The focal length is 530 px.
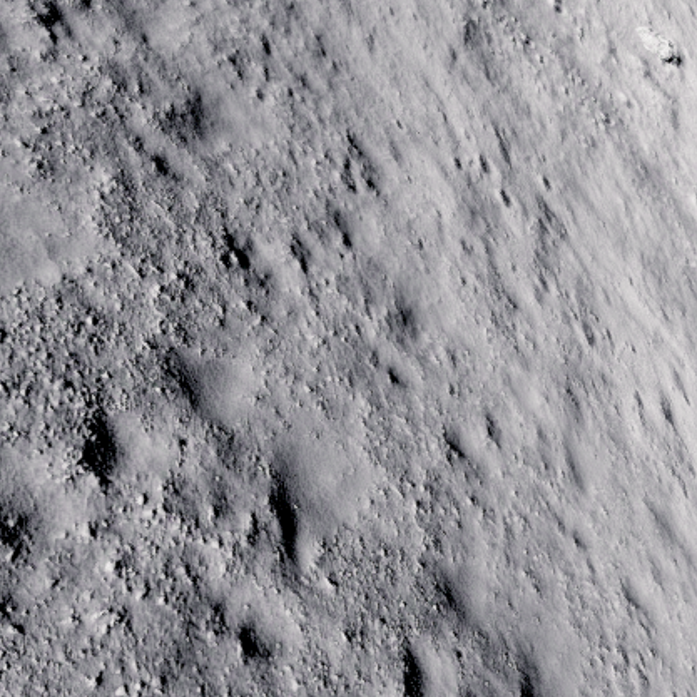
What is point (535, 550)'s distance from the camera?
25.2 feet

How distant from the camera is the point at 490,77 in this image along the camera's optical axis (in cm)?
1535

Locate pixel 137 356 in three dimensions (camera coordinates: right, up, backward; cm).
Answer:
(-221, -13, -576)

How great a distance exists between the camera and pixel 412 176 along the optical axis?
1093 cm

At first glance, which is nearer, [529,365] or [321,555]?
[321,555]

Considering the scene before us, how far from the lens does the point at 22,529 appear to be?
438 centimetres

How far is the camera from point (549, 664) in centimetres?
672

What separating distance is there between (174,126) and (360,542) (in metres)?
6.08

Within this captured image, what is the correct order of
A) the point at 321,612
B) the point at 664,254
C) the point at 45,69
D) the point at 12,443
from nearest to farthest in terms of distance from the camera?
the point at 12,443
the point at 321,612
the point at 45,69
the point at 664,254

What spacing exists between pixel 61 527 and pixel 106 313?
2.27 metres

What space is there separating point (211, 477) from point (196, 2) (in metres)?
8.01

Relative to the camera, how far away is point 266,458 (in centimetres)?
597

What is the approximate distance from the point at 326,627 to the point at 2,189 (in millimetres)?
5645

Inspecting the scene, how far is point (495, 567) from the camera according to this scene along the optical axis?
7057 mm

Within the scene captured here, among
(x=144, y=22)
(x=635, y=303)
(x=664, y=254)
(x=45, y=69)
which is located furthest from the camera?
(x=664, y=254)

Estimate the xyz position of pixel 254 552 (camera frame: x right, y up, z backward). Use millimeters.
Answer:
(-959, -2123, -5339)

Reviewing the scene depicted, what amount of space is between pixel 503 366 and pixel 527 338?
3.99 feet

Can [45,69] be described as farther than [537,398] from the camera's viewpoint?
No

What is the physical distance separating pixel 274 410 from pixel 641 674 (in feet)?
22.9

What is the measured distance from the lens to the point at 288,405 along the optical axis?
6509 mm

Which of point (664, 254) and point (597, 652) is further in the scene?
point (664, 254)

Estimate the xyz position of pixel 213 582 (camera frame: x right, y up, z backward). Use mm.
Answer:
(-1297, -2270, -4966)

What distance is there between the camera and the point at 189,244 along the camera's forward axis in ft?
22.7
